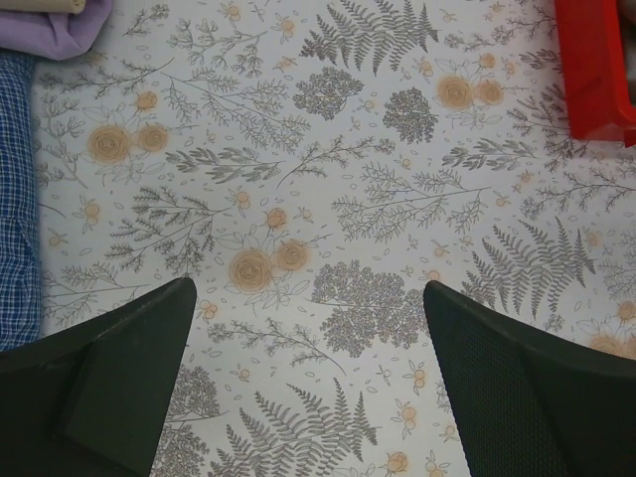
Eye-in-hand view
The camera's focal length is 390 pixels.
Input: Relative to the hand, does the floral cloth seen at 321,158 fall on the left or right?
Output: right
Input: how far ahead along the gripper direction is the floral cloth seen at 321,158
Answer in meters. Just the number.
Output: 0.233
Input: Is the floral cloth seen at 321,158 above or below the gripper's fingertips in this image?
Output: above
